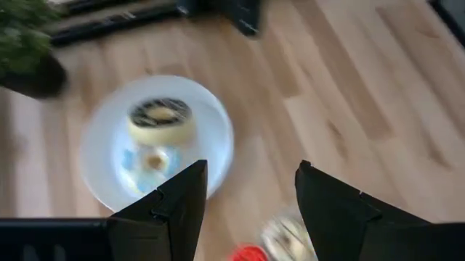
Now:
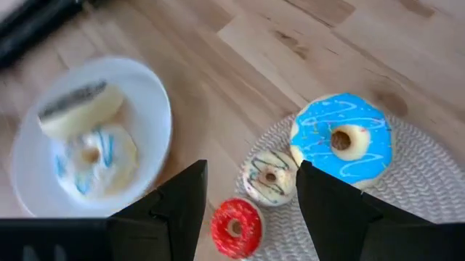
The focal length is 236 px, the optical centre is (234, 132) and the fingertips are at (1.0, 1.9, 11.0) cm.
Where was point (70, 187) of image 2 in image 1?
[129, 180]
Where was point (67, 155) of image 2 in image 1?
[137, 154]
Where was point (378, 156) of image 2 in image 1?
out of view
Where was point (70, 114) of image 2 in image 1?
[159, 130]
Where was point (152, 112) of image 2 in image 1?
[212, 143]
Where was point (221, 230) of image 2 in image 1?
out of view
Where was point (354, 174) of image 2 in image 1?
out of view
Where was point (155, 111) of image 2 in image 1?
[215, 143]
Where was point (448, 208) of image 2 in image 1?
out of view
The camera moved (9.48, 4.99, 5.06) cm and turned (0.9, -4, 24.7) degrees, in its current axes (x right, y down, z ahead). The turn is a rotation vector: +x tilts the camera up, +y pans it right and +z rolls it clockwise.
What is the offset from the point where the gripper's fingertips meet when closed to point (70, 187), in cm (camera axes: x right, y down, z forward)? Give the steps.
In image 1: (129, 180)
Lens distortion: small
Without the rotation = (129, 180) rotated by (-0.9, 4, -24.7) degrees = (177, 218)
Shift in x = 177 - 70 = 107 px
Pixels from centre = 177 - 234 = -57 px
Depth = (focal length * move right - pixels from centre * move ahead) / shift = (236 * 9.48 - (-57) * 5.06) / 107 = (2237.28 - (-288.42)) / 107 = 2525.7 / 107 = 23.6 cm
Right of the camera: about -16.7 cm
Down from the camera: about 5.5 cm
Offset = (right, down, depth) - fingertips = (-16.7, 5.5, 23.6) - (1.0, 1.9, 11.0) = (-17.7, 3.6, 12.6) cm
Between the fingers? no
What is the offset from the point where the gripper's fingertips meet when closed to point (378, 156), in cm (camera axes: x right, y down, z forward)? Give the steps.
In image 1: out of view, so can't triangulate
Estimated depth: about 17.8 cm
Right of the camera = (x - centre x) * depth / focal length = (378 - 234) * 17.8 / 236 = 10.9 cm
Down from the camera = (y - centre y) * depth / focal length = (156 - 132) * 17.8 / 236 = 1.8 cm
Offset = (right, down, depth) - fingertips = (10.9, 1.8, 17.8) - (1.0, 1.9, 11.0) = (9.9, -0.1, 6.8) cm
Between the fingers? no
